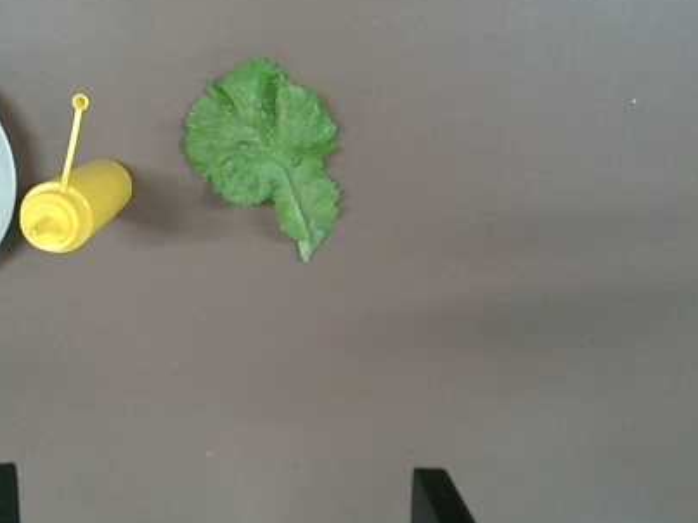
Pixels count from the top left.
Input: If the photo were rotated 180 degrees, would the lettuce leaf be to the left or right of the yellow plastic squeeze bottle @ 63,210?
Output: left
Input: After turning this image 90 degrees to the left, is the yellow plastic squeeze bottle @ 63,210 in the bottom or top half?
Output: bottom
